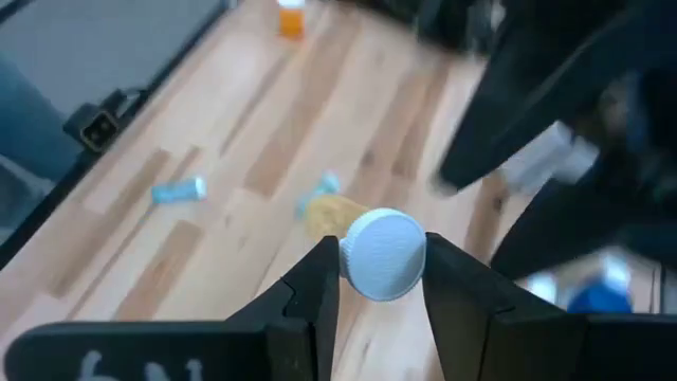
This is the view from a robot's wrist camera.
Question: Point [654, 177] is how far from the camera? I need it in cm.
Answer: 14.3 cm

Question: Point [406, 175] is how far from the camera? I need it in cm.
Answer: 50.1 cm

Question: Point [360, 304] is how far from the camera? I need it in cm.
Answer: 42.1 cm

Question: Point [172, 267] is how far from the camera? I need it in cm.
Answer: 41.4 cm

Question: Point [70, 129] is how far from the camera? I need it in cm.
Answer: 41.6 cm

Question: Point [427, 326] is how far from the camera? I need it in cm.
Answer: 41.9 cm

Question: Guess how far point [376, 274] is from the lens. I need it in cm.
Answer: 9.8 cm

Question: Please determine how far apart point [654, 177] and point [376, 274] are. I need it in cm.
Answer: 13.4 cm

